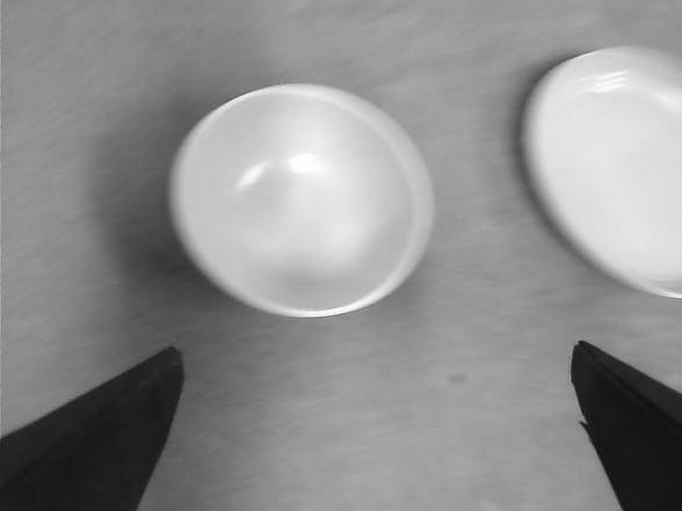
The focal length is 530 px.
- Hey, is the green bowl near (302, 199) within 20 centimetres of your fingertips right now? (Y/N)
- N
